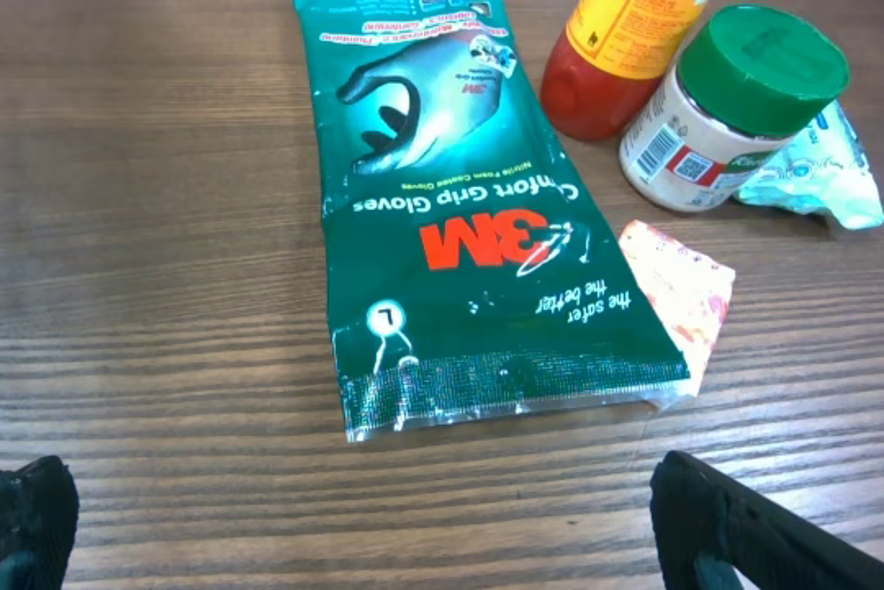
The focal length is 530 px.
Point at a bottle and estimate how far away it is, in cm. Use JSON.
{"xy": [758, 74], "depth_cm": 23.1}
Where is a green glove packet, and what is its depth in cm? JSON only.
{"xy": [493, 320], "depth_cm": 22.0}
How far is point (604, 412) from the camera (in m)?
0.236
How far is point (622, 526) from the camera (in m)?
0.214
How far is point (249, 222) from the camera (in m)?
0.265
